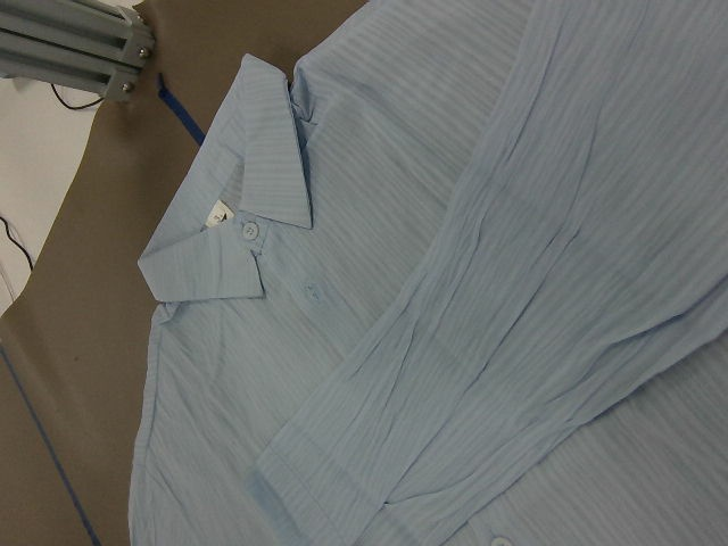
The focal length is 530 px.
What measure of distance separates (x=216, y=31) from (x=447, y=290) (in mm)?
261

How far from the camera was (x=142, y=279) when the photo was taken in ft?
1.50

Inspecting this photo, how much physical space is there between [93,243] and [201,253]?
0.496ft

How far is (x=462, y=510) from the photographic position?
30.4cm

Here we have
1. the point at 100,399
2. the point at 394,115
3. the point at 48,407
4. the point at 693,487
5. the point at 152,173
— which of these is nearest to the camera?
the point at 693,487

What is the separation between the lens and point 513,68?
0.895ft

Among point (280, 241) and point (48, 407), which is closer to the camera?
point (280, 241)

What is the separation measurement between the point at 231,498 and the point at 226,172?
0.831ft

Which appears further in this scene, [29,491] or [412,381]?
[29,491]

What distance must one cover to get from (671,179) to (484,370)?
132 mm

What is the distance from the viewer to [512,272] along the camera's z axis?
0.914 feet

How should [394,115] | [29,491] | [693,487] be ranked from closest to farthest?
[693,487] < [394,115] < [29,491]

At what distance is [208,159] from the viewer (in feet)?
1.31

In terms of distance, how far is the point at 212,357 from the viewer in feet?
1.36

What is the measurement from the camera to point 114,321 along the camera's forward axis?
1.588 ft

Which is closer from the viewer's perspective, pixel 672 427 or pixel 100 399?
pixel 672 427

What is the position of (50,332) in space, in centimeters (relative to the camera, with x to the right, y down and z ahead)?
(-32.8, 6.4, 54.7)

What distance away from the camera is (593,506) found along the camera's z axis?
266mm

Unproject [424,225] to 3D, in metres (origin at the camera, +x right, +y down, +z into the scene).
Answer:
(0.035, -0.027, 0.308)

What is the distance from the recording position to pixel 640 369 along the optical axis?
24.8cm

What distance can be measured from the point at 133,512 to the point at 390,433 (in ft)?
0.99

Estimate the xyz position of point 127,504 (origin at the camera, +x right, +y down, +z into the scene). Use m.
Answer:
(-0.222, 0.218, 0.491)

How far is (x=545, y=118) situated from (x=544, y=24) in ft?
0.15
